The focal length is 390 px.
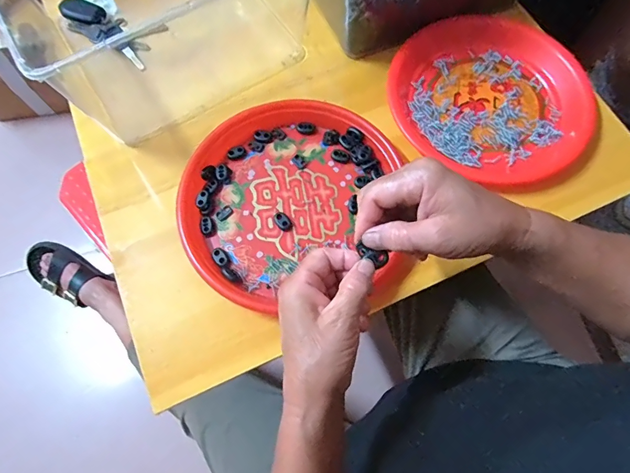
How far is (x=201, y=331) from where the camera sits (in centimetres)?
38.9

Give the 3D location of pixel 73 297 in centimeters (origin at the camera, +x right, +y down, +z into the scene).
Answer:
(-49.2, 12.4, 80.3)

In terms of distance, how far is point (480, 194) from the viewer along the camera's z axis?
26.7 centimetres

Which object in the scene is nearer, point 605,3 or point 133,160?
point 133,160

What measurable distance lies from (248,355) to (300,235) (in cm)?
13.1

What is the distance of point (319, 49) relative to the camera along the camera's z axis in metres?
0.510

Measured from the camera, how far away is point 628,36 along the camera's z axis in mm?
795

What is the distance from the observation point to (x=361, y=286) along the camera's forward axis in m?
0.275

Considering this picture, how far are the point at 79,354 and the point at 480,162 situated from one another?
870 mm

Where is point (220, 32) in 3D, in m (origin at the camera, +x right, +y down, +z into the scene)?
(-0.123, -0.267, 0.518)

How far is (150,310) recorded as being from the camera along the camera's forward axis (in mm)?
388

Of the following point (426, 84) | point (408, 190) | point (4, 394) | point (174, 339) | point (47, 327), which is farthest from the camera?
point (47, 327)

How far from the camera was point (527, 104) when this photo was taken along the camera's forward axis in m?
0.476

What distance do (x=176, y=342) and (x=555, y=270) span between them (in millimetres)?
335

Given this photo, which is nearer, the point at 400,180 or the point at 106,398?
the point at 400,180

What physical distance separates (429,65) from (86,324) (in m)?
0.867

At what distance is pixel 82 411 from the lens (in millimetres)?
796

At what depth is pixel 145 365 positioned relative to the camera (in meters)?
0.371

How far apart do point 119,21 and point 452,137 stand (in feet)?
1.534

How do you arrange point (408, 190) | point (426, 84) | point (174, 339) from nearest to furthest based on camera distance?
point (408, 190) < point (174, 339) < point (426, 84)

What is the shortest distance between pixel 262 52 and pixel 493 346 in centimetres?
45.3

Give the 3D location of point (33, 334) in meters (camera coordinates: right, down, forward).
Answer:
(-0.603, 0.210, 0.847)
